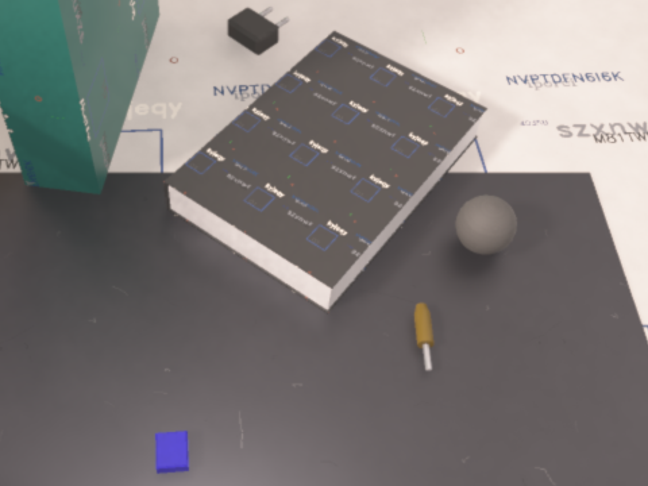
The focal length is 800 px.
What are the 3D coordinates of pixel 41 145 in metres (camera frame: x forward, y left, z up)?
(0.522, 0.188, 0.065)

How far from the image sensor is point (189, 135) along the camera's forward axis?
0.60 m

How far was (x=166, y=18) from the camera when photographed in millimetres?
679

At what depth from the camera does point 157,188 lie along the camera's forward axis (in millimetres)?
567

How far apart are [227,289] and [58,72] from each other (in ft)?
0.56

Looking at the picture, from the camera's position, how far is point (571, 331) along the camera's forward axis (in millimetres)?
526

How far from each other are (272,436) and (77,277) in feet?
0.55

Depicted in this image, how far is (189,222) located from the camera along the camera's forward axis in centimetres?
55.0

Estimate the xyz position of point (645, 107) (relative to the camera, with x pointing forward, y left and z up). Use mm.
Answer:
(661, -257, 108)

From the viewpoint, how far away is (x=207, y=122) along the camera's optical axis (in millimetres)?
611

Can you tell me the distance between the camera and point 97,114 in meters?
0.53

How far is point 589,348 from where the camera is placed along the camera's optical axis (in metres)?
0.52

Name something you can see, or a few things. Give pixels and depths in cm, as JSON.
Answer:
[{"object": "plug", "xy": [254, 30], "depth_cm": 65.1}, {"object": "block", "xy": [172, 451], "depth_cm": 44.3}]
